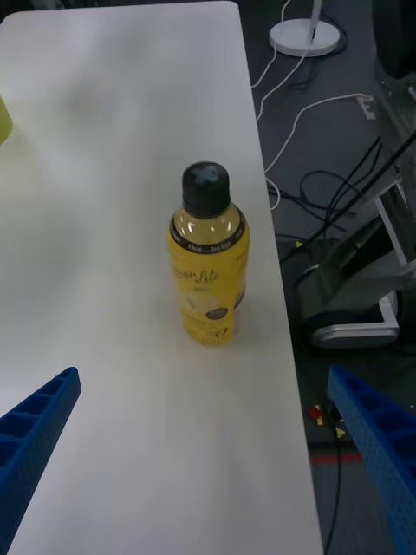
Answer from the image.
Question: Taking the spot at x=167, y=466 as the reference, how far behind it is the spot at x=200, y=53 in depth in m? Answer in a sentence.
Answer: The depth gap between the spot at x=167, y=466 and the farther spot at x=200, y=53 is 0.426 m.

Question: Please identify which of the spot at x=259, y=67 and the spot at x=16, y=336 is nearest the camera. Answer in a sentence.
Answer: Checking the spot at x=259, y=67 against the spot at x=16, y=336, the one with less depth is the spot at x=16, y=336.

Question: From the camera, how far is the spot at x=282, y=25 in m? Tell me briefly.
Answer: The camera depth at the spot at x=282, y=25 is 2.312 m.

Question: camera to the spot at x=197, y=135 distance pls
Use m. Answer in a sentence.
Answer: The range from the camera to the spot at x=197, y=135 is 0.576 m.

